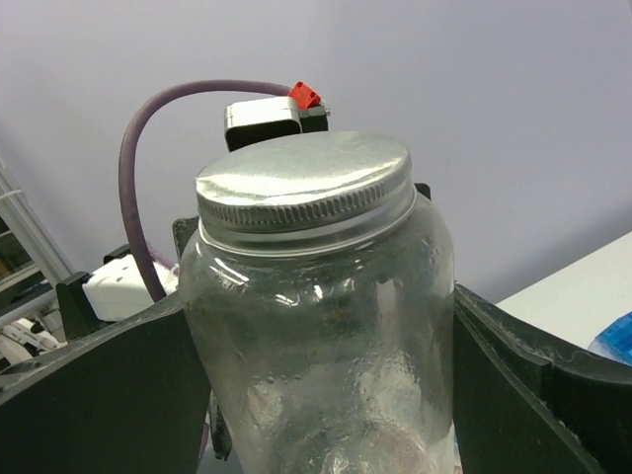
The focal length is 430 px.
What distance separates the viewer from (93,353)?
0.084 m

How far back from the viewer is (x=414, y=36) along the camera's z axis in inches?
26.46

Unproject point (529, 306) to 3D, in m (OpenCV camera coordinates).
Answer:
(0.354, 0.115, 0.688)

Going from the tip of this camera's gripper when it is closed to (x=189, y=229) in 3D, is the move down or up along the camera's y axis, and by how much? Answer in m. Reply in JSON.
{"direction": "up", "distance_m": 0.022}

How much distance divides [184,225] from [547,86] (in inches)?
27.72

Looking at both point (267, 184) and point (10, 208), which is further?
point (10, 208)

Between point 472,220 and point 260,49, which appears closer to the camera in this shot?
point 260,49

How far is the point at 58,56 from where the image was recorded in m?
0.648

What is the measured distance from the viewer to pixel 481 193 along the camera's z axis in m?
0.739

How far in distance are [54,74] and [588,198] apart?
0.909m

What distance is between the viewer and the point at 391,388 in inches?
3.89

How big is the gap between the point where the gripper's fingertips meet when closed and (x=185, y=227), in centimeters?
11.6

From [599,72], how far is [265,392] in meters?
0.846

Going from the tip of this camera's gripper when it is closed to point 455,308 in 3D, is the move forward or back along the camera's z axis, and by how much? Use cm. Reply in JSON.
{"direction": "back", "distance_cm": 3.1}

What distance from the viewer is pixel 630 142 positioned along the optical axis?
28.86 inches

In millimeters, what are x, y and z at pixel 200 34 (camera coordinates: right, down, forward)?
(-172, -306, 652)

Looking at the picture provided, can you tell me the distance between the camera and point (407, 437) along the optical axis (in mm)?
104

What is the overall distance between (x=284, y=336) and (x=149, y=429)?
3.4cm

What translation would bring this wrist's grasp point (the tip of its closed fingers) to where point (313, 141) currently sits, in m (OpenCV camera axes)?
(-0.006, -0.045, -0.030)

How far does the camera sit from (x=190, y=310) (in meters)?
0.107

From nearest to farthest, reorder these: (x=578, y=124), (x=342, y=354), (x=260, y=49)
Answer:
1. (x=342, y=354)
2. (x=260, y=49)
3. (x=578, y=124)

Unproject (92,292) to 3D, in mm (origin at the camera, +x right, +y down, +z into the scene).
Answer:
(-236, 59, 464)

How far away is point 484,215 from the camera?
74.9 cm

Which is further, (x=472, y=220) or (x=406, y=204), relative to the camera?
(x=472, y=220)

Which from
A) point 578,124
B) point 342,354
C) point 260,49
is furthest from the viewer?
point 578,124

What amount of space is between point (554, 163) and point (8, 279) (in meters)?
3.566

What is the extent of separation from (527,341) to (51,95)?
761mm
